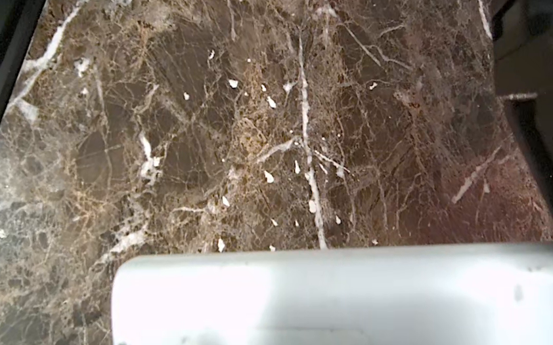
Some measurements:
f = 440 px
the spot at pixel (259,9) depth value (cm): 34.7
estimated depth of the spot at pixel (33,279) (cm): 23.9
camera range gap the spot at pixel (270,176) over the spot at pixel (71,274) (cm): 6.0
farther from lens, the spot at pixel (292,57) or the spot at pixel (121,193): spot at pixel (292,57)
